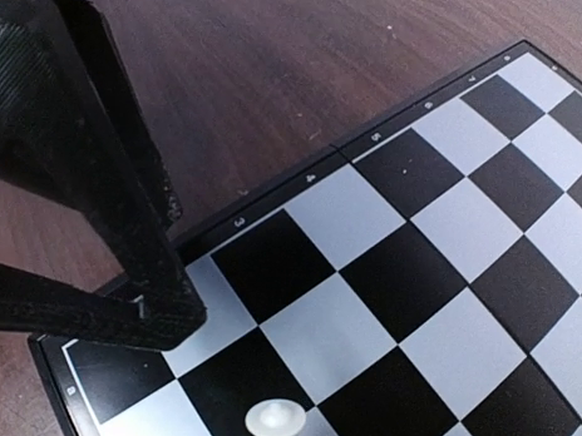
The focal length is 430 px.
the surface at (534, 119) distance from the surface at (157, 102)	7.4 inches
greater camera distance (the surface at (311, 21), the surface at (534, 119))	The surface at (311, 21)
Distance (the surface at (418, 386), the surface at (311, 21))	8.2 inches
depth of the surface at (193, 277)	5.6 inches
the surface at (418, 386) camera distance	4.7 inches
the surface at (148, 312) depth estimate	3.4 inches
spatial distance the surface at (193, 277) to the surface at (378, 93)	5.0 inches
